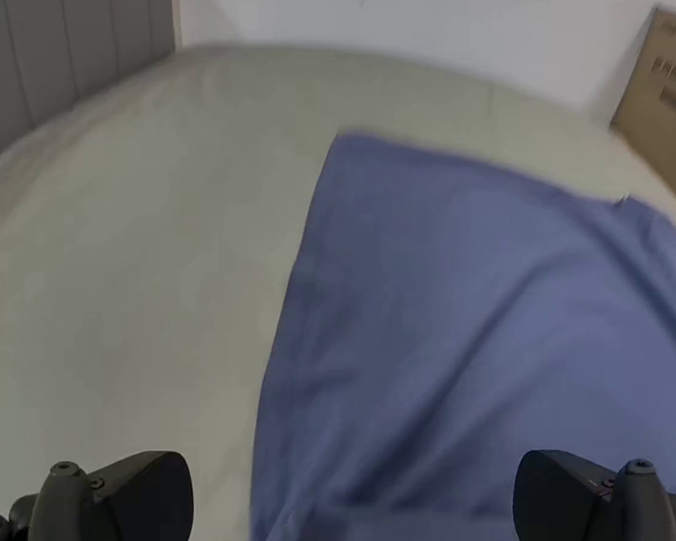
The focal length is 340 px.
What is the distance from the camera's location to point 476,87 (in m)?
0.765

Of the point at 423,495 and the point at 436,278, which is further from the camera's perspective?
the point at 436,278

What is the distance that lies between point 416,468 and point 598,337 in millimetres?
214

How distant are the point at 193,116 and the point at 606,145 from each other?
0.945 meters

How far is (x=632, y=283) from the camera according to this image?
1.005ft

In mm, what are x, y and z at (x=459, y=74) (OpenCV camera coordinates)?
(337, -566, 840)

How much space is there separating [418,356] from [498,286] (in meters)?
0.110

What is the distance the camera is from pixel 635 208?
38.5 cm

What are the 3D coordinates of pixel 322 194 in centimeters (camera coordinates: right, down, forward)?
(-1.6, -7.8, 34.7)

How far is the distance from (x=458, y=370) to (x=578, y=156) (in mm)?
596

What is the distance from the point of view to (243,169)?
37.4cm

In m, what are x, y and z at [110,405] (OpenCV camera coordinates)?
(-0.151, 0.086, 0.182)

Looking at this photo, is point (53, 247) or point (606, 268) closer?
point (53, 247)

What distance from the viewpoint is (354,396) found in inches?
8.05

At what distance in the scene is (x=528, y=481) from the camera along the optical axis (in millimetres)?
77

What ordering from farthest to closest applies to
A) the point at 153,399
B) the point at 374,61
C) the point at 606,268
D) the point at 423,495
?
the point at 374,61, the point at 606,268, the point at 153,399, the point at 423,495

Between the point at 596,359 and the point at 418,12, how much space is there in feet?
3.371

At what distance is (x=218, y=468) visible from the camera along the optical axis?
0.166 meters

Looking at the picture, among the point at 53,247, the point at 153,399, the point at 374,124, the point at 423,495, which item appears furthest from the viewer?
the point at 374,124

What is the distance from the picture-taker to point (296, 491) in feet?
0.524

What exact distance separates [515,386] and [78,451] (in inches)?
11.80

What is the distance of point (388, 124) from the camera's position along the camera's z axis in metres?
0.491

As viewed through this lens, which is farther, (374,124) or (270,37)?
(270,37)
